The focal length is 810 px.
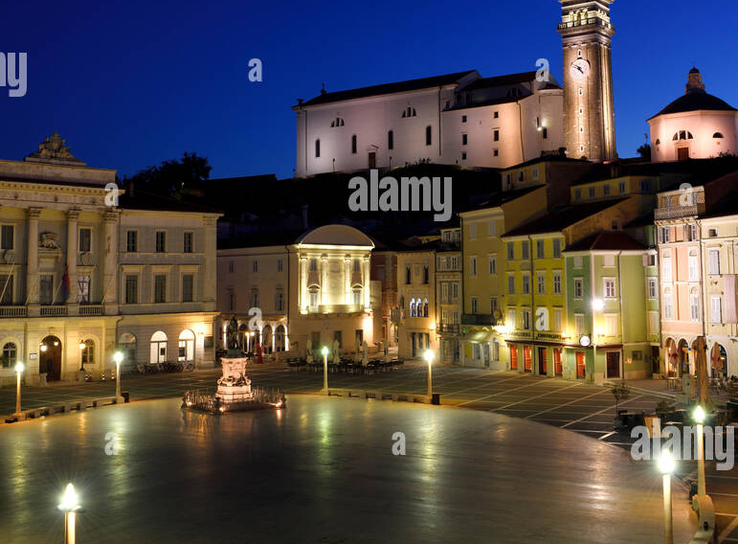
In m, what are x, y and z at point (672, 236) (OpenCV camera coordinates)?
(19.54, -2.31, 51.42)

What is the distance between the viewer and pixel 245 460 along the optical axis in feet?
96.6

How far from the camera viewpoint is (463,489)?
965 inches

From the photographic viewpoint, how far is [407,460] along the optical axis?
95.3ft

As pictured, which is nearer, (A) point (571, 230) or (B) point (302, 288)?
(A) point (571, 230)

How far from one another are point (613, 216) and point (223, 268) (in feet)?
119

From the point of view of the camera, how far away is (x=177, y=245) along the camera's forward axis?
62077 mm

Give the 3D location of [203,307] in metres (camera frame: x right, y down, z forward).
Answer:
(-12.69, 2.73, 62.98)

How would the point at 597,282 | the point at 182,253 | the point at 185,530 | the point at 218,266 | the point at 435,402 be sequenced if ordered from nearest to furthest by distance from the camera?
the point at 185,530 < the point at 435,402 < the point at 597,282 < the point at 182,253 < the point at 218,266

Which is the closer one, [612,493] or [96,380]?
[612,493]

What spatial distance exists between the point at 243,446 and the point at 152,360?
100 ft

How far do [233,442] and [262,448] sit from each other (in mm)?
2037

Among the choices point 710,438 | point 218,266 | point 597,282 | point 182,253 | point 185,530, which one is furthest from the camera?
point 218,266

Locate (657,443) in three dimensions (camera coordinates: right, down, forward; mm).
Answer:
(10613, 6317, 29714)

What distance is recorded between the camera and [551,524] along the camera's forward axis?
67.7 feet

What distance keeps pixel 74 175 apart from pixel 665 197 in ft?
132

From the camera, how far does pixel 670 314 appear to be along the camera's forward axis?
51685 millimetres

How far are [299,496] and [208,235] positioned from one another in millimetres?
42201

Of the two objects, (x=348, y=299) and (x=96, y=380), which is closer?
(x=96, y=380)

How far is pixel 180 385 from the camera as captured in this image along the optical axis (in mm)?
53504

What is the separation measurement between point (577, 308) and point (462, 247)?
14528 millimetres

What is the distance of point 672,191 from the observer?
169ft

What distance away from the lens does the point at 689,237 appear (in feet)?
164
